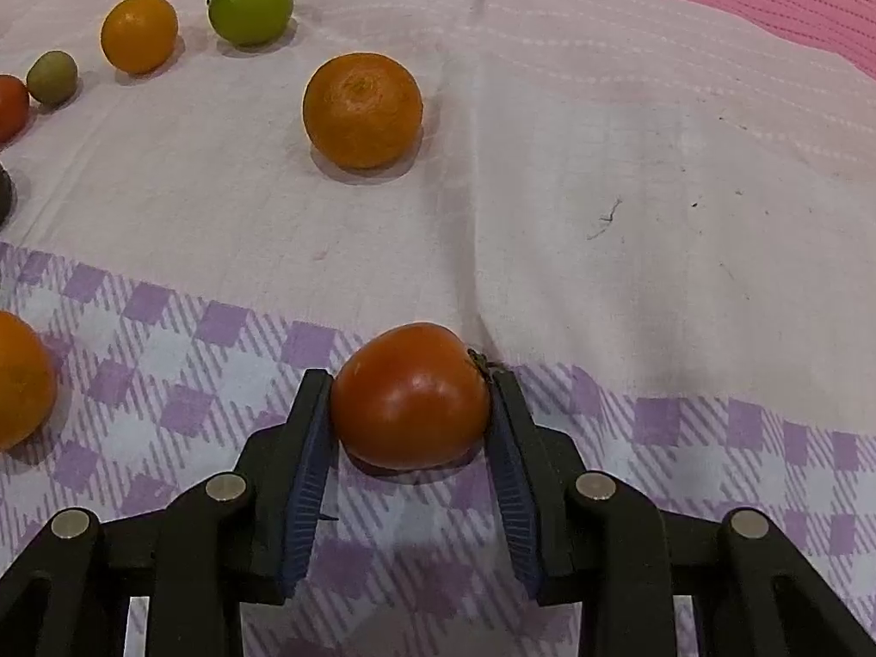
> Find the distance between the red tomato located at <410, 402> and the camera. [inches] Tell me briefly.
The red tomato located at <410, 402> lies at roughly 3.9 inches from the camera.
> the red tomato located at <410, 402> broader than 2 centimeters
Yes
